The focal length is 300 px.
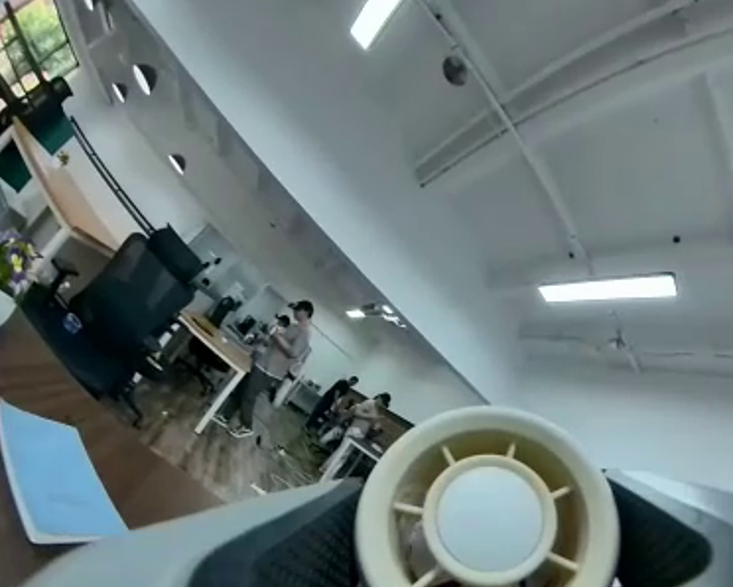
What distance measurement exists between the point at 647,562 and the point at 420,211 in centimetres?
349.1

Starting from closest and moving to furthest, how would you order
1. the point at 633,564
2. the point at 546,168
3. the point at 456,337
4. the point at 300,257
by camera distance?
the point at 633,564, the point at 546,168, the point at 456,337, the point at 300,257

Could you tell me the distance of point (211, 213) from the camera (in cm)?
632.8

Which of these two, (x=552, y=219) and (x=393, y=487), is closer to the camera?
(x=393, y=487)

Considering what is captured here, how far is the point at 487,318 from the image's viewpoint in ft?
11.70

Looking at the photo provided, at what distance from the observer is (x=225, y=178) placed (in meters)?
6.39

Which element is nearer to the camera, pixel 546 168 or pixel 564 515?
pixel 564 515

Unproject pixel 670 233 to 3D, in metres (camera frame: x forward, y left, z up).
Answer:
(1.536, -2.310, 0.591)

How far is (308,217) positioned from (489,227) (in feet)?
6.33

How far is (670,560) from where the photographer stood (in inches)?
1.18

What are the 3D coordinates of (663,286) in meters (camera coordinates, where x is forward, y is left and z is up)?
(1.351, -1.948, 0.117)

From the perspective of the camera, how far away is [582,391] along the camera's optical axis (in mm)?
2645

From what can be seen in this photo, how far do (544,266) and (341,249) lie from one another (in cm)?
215.2

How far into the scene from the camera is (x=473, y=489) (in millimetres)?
77

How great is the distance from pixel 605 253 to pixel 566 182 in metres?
0.78

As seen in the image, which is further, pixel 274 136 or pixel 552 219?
pixel 274 136

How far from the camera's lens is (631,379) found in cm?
221.4

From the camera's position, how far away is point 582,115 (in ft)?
5.24

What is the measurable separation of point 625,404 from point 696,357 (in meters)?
0.89

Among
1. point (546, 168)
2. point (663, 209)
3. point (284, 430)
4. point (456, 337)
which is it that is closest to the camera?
point (663, 209)

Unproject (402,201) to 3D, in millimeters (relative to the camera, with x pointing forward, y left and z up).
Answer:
(3277, -365, 1011)

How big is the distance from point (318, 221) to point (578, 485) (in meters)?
3.00

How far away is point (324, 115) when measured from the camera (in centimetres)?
302.9
